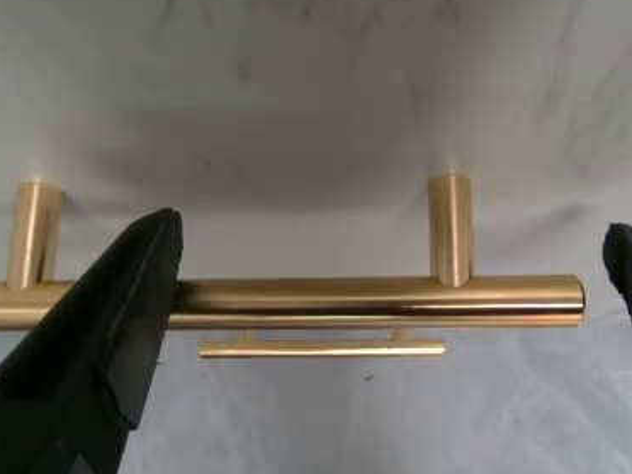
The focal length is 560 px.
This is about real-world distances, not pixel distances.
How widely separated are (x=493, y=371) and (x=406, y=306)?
400 mm

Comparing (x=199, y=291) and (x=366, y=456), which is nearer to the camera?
(x=199, y=291)

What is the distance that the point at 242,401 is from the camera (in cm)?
51.8

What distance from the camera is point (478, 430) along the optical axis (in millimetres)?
482

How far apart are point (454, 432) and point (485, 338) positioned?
89 mm

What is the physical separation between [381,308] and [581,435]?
1.411ft

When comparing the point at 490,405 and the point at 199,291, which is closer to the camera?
the point at 199,291

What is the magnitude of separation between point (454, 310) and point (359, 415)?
0.394 metres

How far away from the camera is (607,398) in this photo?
476mm

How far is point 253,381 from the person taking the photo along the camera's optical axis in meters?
0.521

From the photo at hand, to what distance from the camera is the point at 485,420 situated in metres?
0.484

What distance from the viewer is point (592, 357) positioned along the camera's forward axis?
1.592 ft

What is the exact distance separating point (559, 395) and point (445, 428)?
0.108m

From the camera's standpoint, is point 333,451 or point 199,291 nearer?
point 199,291

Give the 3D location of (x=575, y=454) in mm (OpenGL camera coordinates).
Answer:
(229, -192, -466)

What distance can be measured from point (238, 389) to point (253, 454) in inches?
2.35

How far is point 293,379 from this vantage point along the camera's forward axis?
0.517 meters

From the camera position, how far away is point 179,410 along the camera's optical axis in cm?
52.3

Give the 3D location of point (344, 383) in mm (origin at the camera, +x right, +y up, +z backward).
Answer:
(27, -135, -509)

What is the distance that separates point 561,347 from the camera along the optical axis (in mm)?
493

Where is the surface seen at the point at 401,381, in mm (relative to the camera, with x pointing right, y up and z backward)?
(80, -133, -503)
